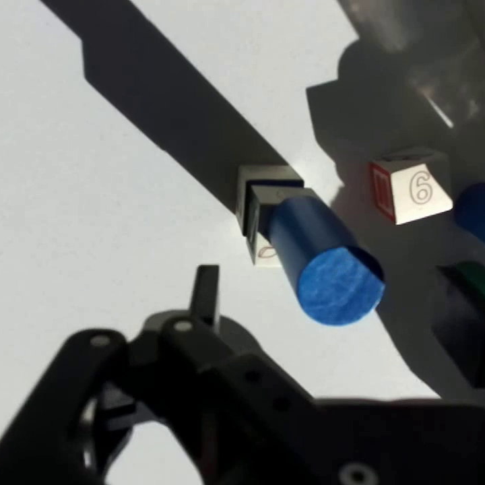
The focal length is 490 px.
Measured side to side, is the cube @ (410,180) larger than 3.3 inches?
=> No.
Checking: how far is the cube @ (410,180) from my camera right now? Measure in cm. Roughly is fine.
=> 25 centimeters.
